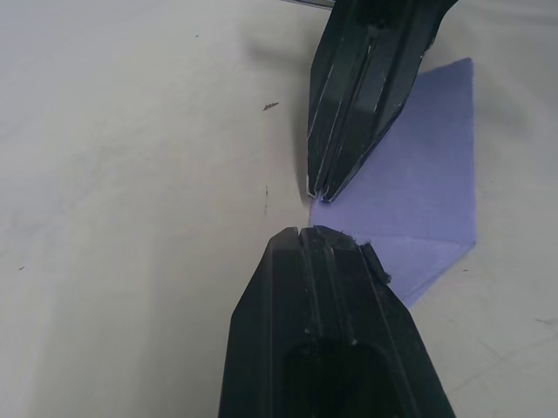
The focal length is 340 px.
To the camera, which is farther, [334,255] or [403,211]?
[403,211]

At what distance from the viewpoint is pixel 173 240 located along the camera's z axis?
10.7 centimetres

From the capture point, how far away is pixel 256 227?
10.9 centimetres

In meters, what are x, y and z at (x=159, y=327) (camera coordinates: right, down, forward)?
(-0.033, 0.033, 0.093)

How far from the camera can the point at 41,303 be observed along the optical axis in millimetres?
98

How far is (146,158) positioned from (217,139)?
1.06 inches

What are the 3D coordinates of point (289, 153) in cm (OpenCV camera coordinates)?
(0.4, -2.0, 12.3)

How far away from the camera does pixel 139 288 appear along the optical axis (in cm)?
9.9

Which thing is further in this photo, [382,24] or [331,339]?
[382,24]

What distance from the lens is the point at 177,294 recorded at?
0.321 ft

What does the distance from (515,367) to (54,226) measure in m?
0.141

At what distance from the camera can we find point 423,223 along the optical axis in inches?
3.94

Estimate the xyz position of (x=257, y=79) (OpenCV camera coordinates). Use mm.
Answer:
(-9, -54, 145)

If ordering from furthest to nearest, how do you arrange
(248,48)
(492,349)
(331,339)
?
(248,48), (492,349), (331,339)

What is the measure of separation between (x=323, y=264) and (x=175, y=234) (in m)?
0.058

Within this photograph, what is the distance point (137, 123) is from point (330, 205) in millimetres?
83

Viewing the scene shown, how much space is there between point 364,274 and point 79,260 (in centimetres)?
8.7

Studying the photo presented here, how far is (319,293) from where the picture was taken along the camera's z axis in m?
0.062

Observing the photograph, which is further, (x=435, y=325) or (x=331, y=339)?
(x=435, y=325)

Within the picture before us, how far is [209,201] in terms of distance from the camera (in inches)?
4.50

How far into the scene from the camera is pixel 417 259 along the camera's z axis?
0.314ft

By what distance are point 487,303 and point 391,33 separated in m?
0.081

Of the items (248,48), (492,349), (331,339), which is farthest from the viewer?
(248,48)
